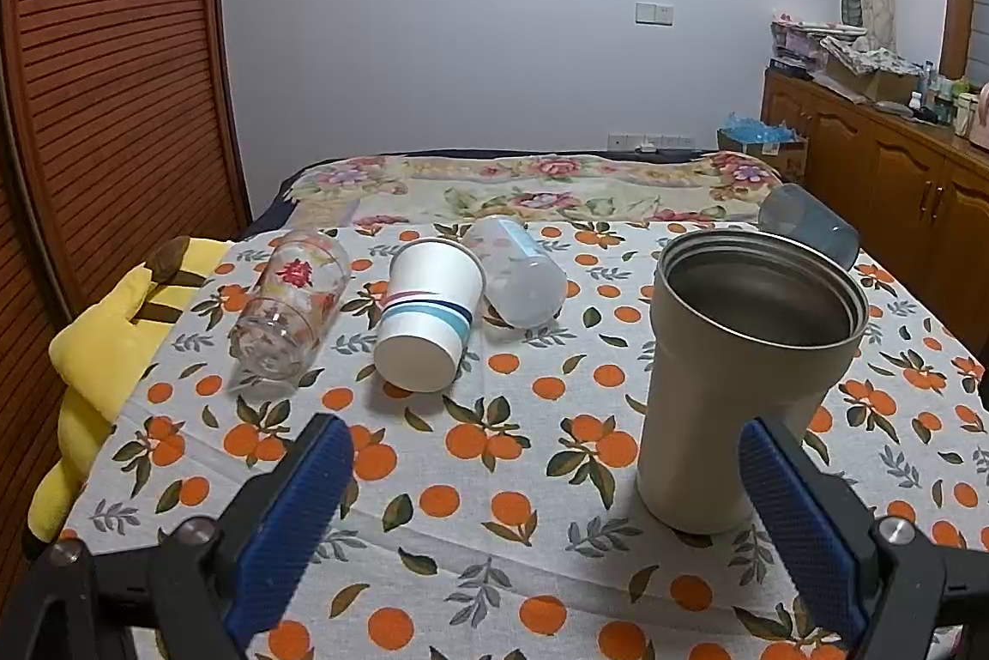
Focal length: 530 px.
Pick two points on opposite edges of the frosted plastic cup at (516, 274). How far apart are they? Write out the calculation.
Actual size ≈ 9.7 cm
Edge pixels: (477, 221), (551, 322)
Apparent size = √((551 − 477)² + (322 − 221)²) = 125 px
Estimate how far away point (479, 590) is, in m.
0.208
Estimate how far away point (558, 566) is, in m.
0.222
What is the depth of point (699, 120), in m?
2.333
